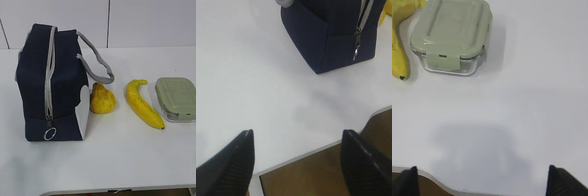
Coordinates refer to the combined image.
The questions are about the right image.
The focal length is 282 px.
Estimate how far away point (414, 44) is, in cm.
39.5
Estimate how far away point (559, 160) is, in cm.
36.6
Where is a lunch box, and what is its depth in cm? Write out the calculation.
Location: (452, 34)
Opposite edges: (413, 30), (489, 40)
Size in the image = sqrt((489 - 413)^2 + (40 - 30)^2) = 77 px
Physical size ≈ 11.1 cm
Depth = focal length * physical size / size in the image = 282 * 11.1 / 77 = 40.7 cm
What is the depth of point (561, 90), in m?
0.43
